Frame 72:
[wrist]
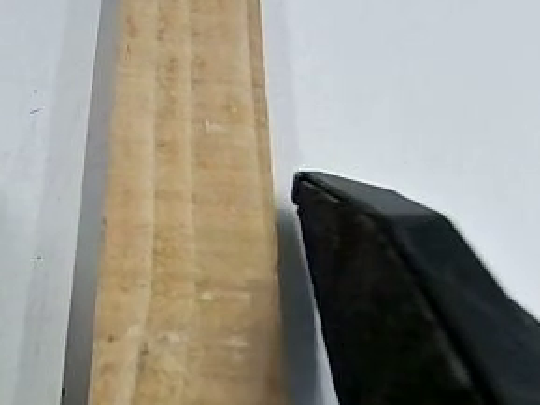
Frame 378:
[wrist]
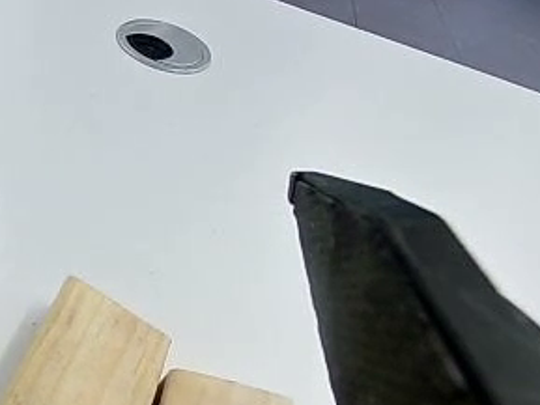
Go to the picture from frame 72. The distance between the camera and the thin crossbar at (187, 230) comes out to nine centimetres.
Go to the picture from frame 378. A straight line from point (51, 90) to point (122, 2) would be twelve centimetres long.
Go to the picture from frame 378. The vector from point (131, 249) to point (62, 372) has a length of seven centimetres.
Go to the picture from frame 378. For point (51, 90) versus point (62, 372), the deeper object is point (51, 90).
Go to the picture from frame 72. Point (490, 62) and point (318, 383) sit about eight centimetres from each other.
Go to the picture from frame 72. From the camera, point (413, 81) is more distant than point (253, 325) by four centimetres.
